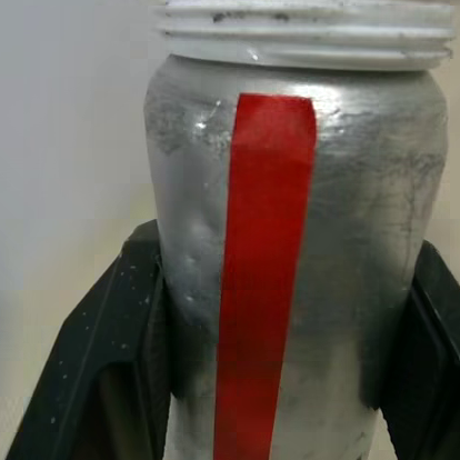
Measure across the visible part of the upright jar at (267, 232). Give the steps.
Actual span ≈ 3.9 cm
Edges: (159, 228), (422, 239)
Apparent span = √((422 − 159)² + (239 − 228)²) = 263 px
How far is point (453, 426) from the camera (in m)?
0.062
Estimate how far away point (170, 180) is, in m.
0.062
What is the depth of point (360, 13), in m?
0.054
